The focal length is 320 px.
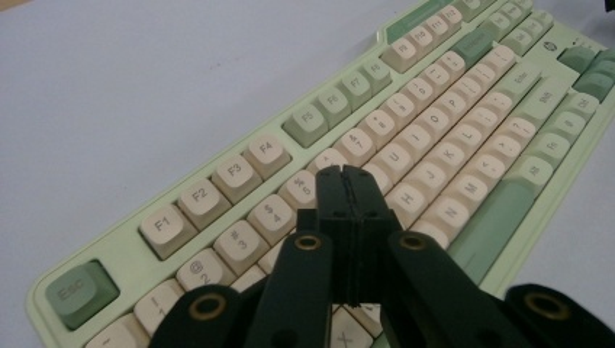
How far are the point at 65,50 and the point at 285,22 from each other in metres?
0.17

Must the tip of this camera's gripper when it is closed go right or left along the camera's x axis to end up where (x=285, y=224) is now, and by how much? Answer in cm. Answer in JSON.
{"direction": "left", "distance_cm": 2.0}

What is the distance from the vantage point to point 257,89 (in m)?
0.23

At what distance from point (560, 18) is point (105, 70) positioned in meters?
0.39

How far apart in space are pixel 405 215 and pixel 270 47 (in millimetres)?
178

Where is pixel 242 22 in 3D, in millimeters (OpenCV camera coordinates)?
(-56, -130, 269)

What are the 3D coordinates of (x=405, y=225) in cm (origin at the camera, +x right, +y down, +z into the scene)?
(4.5, 2.4, 14.6)

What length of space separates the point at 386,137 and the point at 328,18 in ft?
0.53

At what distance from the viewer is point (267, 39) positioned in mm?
258

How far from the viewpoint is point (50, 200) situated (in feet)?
0.58

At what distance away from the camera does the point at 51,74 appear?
22.8 centimetres

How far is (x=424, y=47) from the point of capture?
0.667 feet

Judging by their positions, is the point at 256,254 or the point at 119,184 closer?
the point at 256,254

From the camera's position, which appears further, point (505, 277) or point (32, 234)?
point (32, 234)

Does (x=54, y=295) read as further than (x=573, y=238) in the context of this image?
No

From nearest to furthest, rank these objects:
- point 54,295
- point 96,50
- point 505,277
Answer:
point 54,295 → point 505,277 → point 96,50

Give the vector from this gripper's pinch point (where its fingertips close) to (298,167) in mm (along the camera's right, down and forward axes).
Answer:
(-14, -11, 46)

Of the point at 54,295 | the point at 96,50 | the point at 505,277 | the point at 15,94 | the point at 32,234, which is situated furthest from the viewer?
the point at 96,50

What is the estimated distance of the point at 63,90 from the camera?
0.22 meters

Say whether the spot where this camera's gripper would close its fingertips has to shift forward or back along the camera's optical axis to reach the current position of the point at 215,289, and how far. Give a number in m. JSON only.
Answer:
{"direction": "back", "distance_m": 0.054}

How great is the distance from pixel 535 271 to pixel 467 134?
0.08 m

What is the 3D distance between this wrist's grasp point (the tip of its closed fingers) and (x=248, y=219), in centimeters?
4.7

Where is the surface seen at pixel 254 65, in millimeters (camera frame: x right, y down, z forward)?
(-41, -83, 240)

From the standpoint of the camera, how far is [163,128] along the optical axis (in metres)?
0.20

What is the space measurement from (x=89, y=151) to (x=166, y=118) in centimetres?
5.0

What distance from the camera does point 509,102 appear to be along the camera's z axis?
0.618 feet

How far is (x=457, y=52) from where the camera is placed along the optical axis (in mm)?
208
